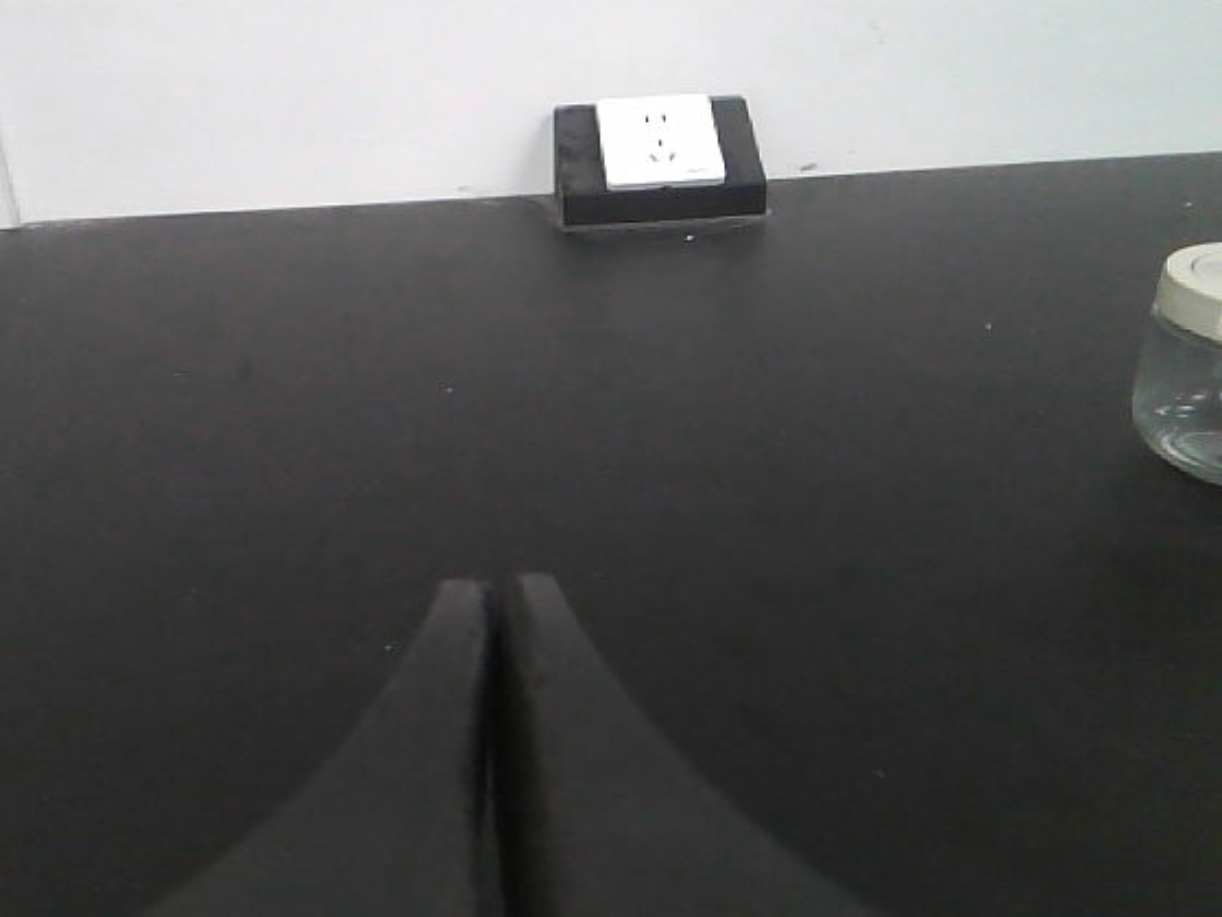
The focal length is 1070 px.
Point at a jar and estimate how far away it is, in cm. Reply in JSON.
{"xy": [1188, 363], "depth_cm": 41.9}
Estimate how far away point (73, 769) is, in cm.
31.9
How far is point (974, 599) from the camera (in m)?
0.37
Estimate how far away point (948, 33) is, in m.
0.81
